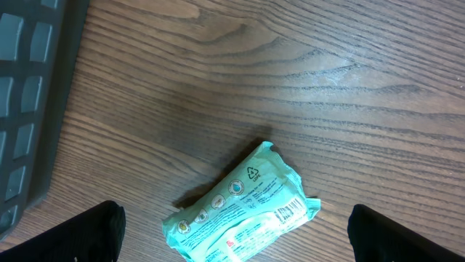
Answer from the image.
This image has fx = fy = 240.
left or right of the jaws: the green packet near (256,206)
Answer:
Looks like right.
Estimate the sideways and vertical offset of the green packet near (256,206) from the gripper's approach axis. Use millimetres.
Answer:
The in-plane displacement from the gripper axis to the green packet near (256,206) amounts to 19 millimetres to the right and 68 millimetres down.
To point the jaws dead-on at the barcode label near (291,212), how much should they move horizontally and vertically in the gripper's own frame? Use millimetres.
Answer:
Go 49 millimetres to the right and 75 millimetres down.
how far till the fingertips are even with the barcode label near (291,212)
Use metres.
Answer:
Still 0.077 metres.
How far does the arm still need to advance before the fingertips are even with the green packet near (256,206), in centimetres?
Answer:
7.6 centimetres or so.
